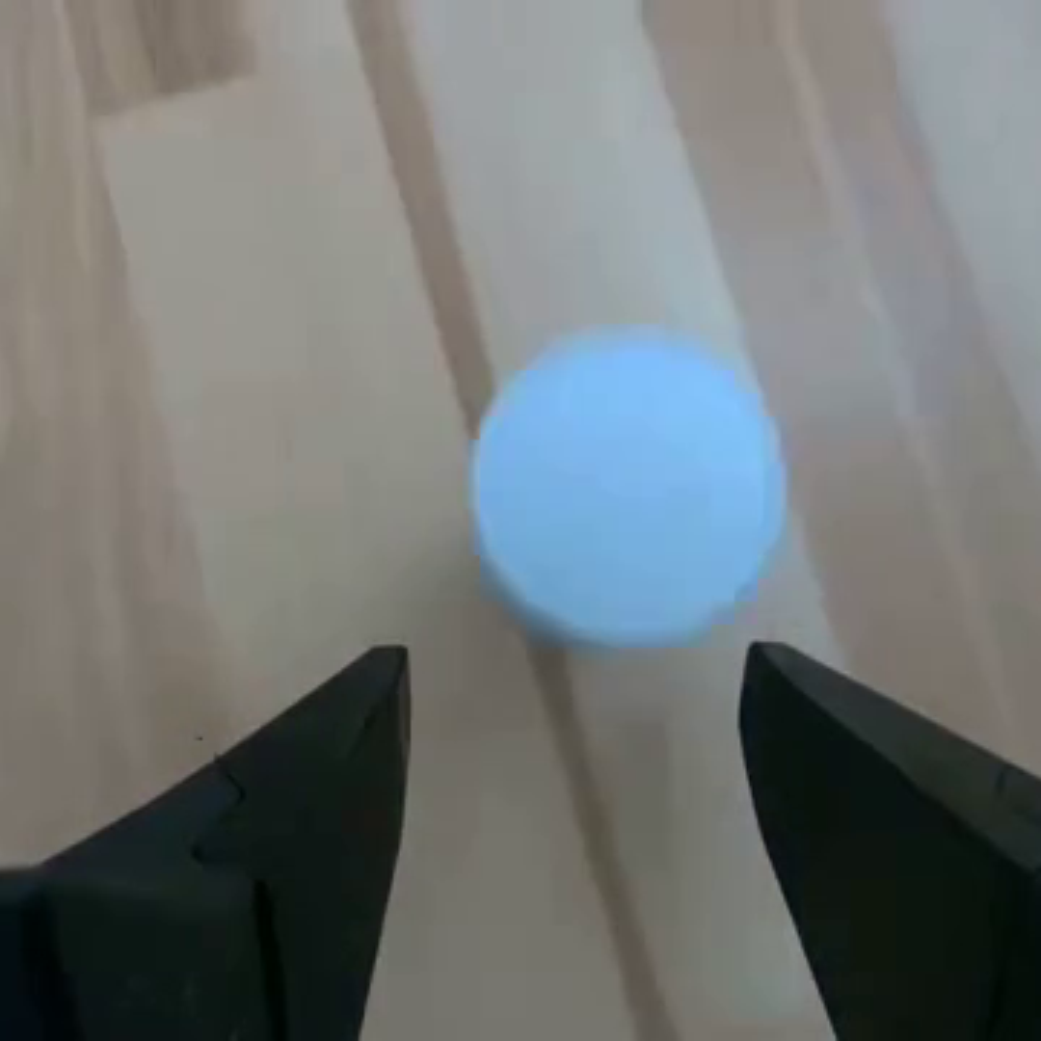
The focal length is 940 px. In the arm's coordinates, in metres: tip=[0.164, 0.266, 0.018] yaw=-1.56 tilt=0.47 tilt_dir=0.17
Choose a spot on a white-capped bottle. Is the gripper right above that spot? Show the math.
White-capped bottle: pixel (626, 490)
Going straight down, the gripper lands at: (581, 672)
Gap right in the image ≈ 0.003 m
Gap up in the image ≈ 0.018 m
Image right, in the arm's axes = (cos(yaw), sin(yaw)) = (cos(-1.56), sin(-1.56)) = (0.011, -1.000)
Image up, in the arm's axes = (-sin(yaw), cos(yaw)) = (1.000, 0.011)
Move = gap right × image right + gap up × image up = 0.003 × (0.011, -1.000) + 0.018 × (1.000, 0.011) = (0.018, -0.003) m
Target = tip + move = (0.164, 0.266) + (0.018, -0.003) = (0.182, 0.263) m
Length of the move = √(0.018² + (-0.003)²) = 0.018 m
Lined up (within 0.02 m)? 0.018 < 0.02, so yes
